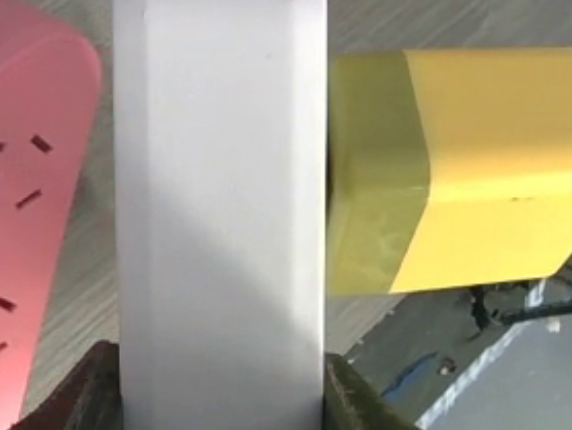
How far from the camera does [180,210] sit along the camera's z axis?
0.370ft

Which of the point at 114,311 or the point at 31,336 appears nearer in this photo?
the point at 31,336

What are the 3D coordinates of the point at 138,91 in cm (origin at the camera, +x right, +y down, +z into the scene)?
(-2.0, -1.7, 11.1)

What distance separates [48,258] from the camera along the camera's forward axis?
0.658ft

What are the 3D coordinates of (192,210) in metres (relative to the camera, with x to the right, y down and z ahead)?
(-0.013, -0.001, 0.113)

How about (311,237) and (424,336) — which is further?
(424,336)

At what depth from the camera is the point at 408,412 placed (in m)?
0.464

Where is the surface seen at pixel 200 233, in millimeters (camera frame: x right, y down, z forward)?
(-12, 3, 113)

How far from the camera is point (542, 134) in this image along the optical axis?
123 mm

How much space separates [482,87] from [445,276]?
0.037 metres

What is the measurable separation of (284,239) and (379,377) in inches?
12.72

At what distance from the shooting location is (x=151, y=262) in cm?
11.3

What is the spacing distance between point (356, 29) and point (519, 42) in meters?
0.116

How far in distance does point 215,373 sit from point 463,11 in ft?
0.834

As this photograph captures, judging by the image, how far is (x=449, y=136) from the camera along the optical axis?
0.397 feet

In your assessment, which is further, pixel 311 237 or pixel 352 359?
pixel 352 359

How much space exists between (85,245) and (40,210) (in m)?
0.056

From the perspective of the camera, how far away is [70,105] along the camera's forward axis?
0.608ft

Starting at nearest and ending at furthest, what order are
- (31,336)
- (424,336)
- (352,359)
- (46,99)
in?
(46,99), (31,336), (352,359), (424,336)

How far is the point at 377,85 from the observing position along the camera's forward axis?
4.96 inches

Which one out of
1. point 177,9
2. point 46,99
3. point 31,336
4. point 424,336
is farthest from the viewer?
point 424,336

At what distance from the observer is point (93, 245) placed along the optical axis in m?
0.248

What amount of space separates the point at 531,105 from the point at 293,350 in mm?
52
